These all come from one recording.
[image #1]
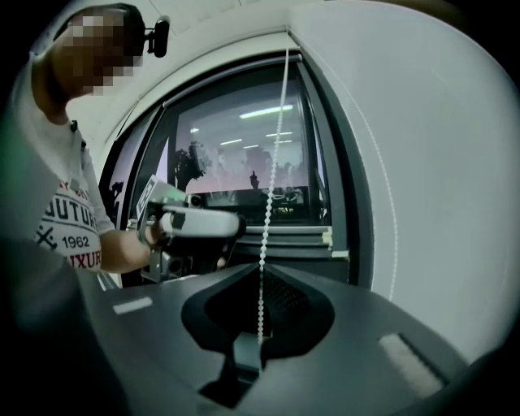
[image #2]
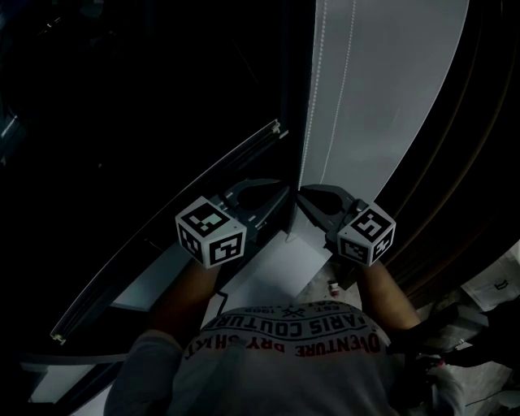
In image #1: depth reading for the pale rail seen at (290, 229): 0.246 meters
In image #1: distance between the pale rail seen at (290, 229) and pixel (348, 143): 0.216 meters
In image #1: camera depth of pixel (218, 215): 0.114 meters
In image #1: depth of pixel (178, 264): 0.142 meters
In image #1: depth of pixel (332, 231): 0.214 meters
